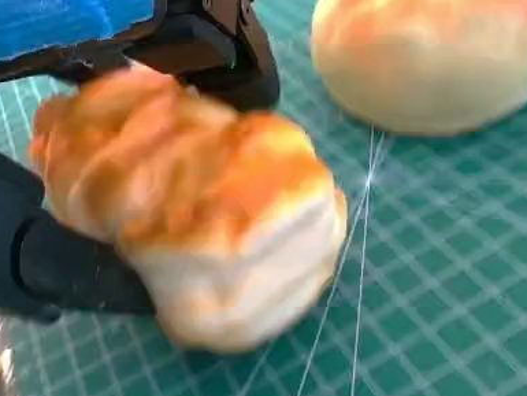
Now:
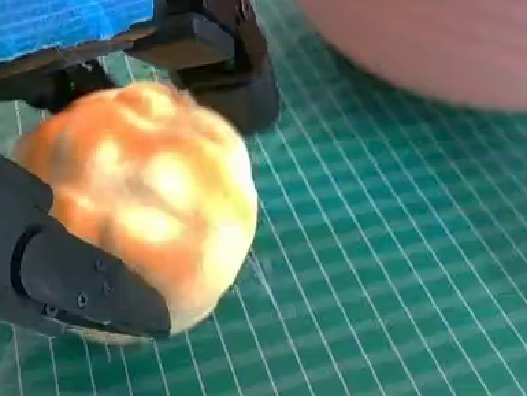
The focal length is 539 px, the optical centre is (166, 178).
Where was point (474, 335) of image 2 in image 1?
out of view
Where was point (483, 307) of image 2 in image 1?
out of view
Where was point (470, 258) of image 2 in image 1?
out of view
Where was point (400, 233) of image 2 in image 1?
out of view
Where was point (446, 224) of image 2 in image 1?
out of view
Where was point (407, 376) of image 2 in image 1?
out of view
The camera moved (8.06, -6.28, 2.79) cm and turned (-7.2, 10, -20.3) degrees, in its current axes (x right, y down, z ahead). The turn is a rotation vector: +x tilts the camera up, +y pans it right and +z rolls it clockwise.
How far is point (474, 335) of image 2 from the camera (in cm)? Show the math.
In image 1: out of view, so can't triangulate
Depth by eye ~ 16.3 cm
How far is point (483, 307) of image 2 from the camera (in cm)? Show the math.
In image 1: out of view, so can't triangulate
Depth by eye ~ 16.9 cm
